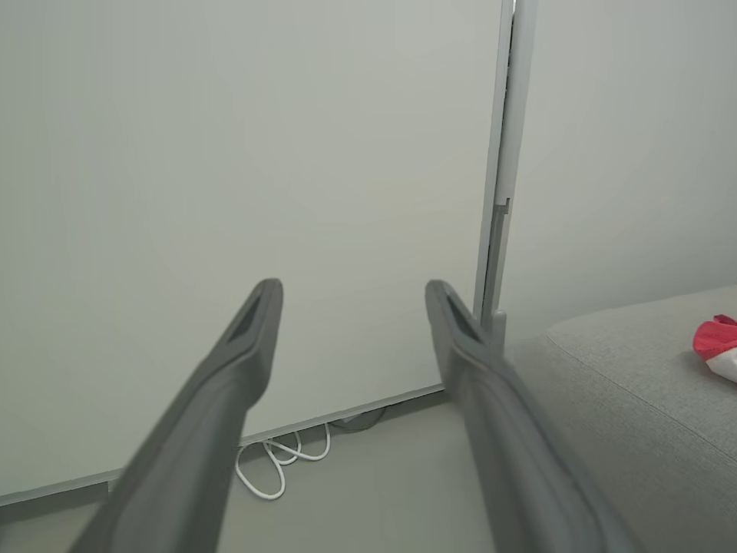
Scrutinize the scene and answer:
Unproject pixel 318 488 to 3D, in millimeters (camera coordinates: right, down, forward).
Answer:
(-94, 402, 717)

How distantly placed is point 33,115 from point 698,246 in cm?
156.1

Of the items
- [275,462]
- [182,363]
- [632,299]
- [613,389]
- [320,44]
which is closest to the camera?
[613,389]

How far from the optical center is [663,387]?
1.429 ft

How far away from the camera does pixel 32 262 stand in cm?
51.1

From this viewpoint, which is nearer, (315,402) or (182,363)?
(182,363)

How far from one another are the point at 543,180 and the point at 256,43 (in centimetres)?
62.1

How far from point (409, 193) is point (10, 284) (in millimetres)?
635

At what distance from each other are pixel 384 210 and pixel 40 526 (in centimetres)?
82.3

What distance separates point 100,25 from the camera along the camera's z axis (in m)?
0.455

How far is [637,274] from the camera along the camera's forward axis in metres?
1.031

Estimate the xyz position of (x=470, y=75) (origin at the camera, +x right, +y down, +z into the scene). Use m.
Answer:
(0.185, -0.365, 0.666)

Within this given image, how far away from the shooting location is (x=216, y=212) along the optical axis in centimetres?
58.3

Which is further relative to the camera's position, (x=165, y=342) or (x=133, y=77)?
(x=165, y=342)

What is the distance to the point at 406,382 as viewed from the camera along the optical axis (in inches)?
33.22

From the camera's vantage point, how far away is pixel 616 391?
1.518ft

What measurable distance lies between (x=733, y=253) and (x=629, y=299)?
0.495 m

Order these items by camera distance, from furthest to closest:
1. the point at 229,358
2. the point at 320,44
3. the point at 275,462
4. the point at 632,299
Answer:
the point at 632,299 → the point at 275,462 → the point at 320,44 → the point at 229,358

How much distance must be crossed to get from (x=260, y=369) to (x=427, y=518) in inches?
28.12

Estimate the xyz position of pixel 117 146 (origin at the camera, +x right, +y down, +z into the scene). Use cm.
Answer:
(-34.7, -18.1, 50.6)

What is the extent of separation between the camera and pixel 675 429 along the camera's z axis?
39.6 cm

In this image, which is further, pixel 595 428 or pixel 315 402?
pixel 315 402

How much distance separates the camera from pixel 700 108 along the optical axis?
2.975 ft
